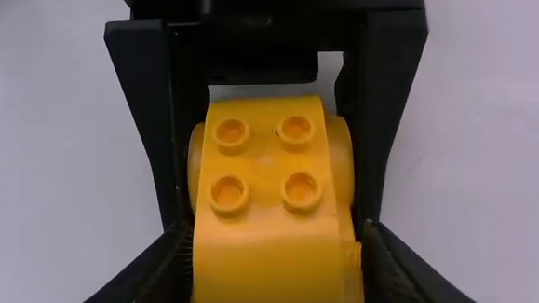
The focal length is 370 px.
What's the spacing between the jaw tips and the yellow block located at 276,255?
I estimate 0.6 inches.
